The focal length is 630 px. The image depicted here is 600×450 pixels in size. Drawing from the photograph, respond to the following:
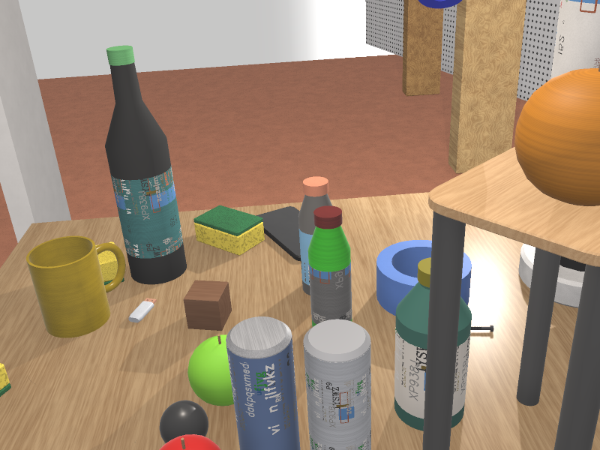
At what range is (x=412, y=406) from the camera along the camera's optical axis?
573 millimetres

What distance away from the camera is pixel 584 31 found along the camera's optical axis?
1.290ft

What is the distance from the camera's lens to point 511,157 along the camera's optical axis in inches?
17.60

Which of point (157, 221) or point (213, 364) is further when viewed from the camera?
point (157, 221)

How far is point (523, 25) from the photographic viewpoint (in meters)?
2.505

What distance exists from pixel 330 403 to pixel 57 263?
17.10 inches

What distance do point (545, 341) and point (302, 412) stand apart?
23.5 cm

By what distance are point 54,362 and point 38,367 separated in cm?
1.7

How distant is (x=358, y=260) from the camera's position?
86.4 cm

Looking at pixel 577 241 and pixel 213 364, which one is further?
pixel 213 364

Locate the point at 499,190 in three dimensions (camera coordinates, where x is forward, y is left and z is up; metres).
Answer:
(0.398, -0.126, 0.022)

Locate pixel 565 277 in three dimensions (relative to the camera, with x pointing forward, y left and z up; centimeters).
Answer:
(73.5, -31.0, -6.1)

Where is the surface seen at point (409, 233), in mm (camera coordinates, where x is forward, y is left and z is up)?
(926, -160, -13)

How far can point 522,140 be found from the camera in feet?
1.182

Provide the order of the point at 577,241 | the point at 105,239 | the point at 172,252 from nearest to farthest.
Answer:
the point at 577,241 < the point at 172,252 < the point at 105,239

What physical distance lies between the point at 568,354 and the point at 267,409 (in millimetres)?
348

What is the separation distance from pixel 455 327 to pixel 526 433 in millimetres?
202

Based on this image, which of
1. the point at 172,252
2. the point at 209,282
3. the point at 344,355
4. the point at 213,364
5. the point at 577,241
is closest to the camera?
the point at 577,241

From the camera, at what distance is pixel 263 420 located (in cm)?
51.1

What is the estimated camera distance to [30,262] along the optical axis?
27.96 inches

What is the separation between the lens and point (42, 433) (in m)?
0.603

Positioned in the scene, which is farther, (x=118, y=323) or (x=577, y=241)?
(x=118, y=323)

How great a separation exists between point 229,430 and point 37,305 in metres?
0.355
